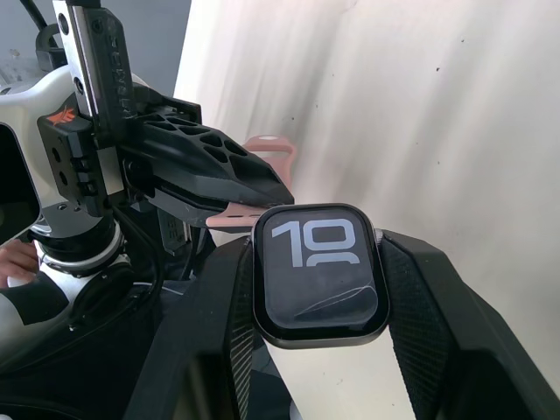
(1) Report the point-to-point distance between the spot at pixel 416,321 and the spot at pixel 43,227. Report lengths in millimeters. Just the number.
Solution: 288
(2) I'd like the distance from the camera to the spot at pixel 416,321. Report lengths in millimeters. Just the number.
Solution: 71
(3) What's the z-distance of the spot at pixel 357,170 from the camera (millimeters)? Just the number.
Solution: 179
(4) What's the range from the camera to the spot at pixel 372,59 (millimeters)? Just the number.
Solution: 178
